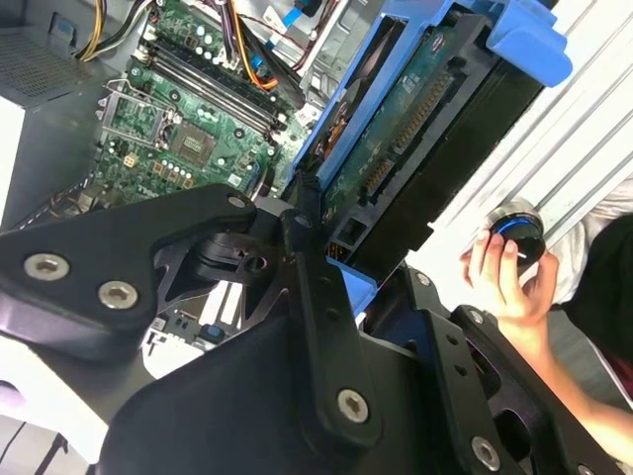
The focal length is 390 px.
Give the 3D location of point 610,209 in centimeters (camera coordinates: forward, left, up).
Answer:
(71.8, -54.8, 4.9)

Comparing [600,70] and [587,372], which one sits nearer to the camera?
[600,70]

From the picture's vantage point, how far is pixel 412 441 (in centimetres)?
7.0

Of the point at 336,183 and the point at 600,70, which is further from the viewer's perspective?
the point at 600,70

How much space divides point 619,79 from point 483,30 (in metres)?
0.43

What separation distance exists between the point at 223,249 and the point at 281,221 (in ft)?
0.06

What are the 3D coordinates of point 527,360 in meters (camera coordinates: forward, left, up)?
(0.572, -0.313, -0.184)

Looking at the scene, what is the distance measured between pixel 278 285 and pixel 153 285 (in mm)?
33

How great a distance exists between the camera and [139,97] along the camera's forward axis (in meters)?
0.40

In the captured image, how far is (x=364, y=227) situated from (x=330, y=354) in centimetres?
5.3

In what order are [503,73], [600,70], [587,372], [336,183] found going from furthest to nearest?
[587,372], [600,70], [336,183], [503,73]

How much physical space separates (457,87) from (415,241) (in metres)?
0.04

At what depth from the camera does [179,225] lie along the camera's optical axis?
8.9cm

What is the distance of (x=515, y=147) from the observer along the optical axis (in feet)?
1.44

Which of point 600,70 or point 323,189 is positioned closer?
point 323,189

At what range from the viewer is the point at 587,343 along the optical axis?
1.74 meters

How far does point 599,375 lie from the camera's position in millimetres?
1822

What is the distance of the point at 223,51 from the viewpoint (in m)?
0.36

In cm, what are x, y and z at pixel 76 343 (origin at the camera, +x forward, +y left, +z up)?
(6.2, 3.8, -1.7)

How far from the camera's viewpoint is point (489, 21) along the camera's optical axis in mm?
90

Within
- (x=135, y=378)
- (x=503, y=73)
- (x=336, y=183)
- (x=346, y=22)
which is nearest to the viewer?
(x=135, y=378)

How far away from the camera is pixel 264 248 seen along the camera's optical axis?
0.11 metres

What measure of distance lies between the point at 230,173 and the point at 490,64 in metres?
0.38
